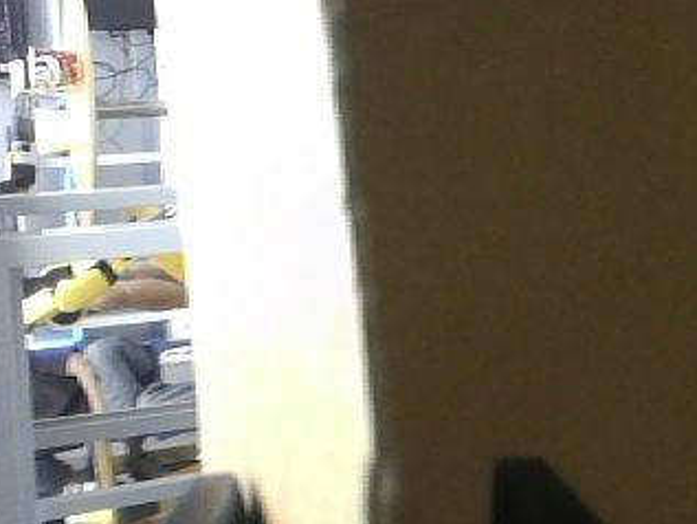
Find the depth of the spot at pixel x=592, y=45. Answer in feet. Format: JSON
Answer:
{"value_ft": 0.4}
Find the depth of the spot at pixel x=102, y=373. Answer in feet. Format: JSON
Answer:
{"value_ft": 14.3}
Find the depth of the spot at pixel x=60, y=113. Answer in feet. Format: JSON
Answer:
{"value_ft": 11.7}
